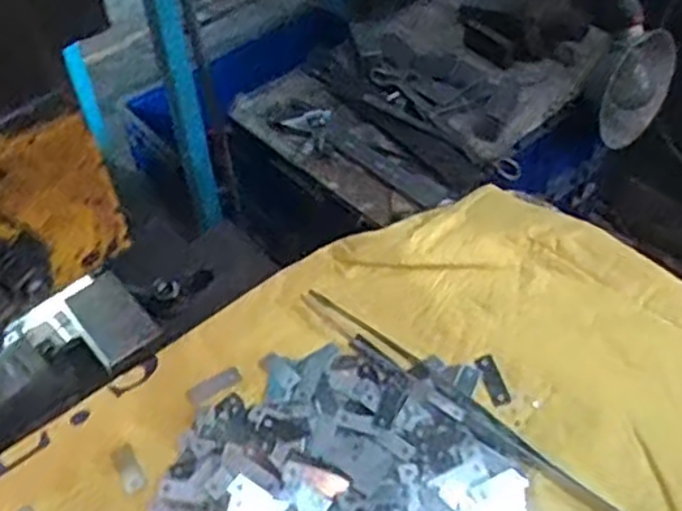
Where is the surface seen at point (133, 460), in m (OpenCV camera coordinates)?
(-0.125, 0.123, 0.483)

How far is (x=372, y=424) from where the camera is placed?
0.479 m

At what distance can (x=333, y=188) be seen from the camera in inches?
35.91

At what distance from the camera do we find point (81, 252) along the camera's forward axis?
0.374 m

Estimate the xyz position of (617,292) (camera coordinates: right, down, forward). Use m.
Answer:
(0.182, 0.024, 0.526)

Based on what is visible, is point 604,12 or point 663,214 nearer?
point 604,12

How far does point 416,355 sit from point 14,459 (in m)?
0.251

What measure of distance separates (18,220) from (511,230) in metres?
0.336

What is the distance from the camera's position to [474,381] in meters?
0.500

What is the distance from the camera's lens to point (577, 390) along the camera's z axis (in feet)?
1.609

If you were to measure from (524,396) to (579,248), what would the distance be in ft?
0.384

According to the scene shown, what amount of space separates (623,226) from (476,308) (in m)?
0.828

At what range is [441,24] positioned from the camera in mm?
1062

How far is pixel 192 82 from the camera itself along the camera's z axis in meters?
0.950

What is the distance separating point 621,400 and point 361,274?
0.185m

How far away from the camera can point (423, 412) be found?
48.3 centimetres

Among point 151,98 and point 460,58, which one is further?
point 151,98

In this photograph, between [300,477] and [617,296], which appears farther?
[617,296]

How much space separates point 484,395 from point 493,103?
21.42 inches

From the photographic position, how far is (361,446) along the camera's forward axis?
0.466 meters

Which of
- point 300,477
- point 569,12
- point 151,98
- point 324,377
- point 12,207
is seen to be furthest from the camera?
point 151,98

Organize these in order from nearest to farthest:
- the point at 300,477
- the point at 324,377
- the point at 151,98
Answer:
the point at 300,477 → the point at 324,377 → the point at 151,98

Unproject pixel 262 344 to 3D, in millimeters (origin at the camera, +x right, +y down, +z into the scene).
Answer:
(-52, 59, 532)
